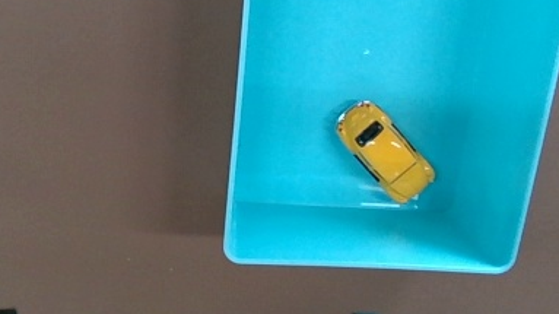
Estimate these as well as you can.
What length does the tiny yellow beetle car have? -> 101 millimeters
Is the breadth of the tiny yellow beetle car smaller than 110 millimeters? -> yes
